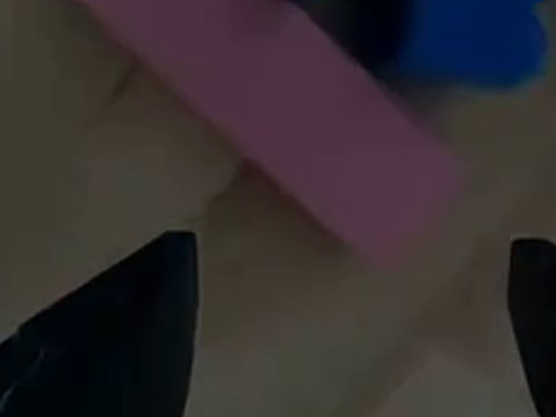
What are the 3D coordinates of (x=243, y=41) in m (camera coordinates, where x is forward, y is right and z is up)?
(0.125, -0.006, 0.027)

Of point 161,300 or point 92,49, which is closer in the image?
point 161,300

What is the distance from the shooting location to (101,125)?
0.452ft

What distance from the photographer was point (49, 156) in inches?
5.41

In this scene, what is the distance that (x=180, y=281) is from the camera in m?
0.097

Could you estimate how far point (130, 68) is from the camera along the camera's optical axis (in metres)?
0.137

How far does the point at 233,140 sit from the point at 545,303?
5.6cm

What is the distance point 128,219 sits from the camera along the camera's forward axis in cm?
14.1

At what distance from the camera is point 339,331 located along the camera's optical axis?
15.1 cm

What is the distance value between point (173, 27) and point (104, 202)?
0.036 m

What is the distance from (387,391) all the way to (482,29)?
7.4 centimetres

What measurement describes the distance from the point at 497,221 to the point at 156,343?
8.7 cm

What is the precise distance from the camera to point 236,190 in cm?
14.3

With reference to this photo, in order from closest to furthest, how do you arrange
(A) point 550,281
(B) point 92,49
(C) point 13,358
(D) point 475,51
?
(C) point 13,358, (A) point 550,281, (D) point 475,51, (B) point 92,49

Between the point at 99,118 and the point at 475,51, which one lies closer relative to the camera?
the point at 475,51

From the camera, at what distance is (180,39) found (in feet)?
0.403

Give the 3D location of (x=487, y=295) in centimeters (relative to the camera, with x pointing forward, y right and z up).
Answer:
(15.4, 4.1, -1.7)
